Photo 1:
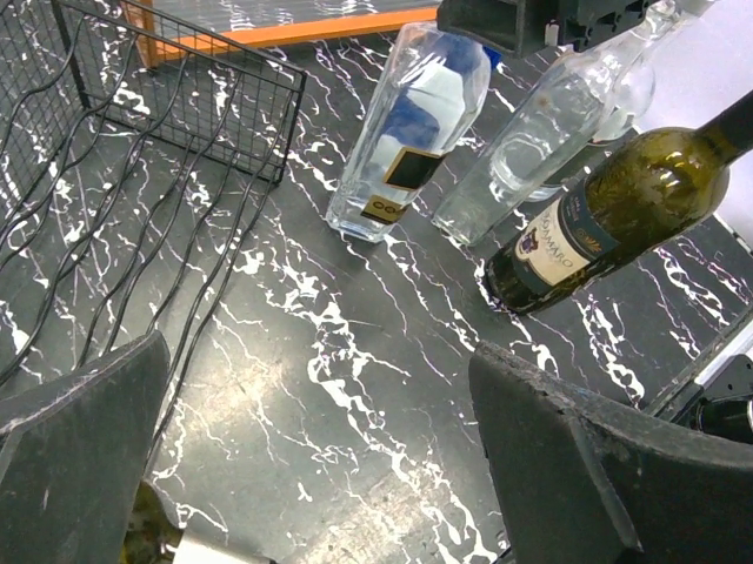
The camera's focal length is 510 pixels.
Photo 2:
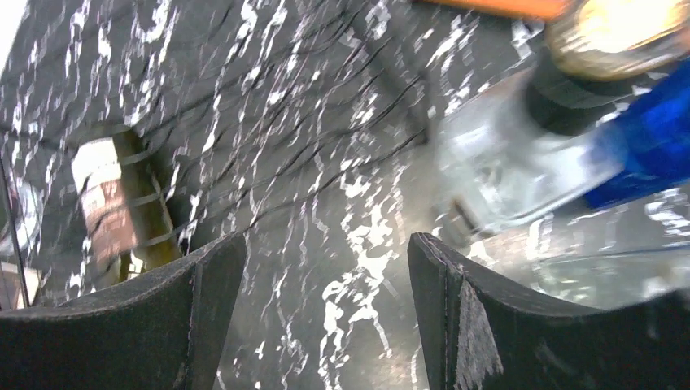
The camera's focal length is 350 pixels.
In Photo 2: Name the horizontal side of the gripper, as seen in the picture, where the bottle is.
left
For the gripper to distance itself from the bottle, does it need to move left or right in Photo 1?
left
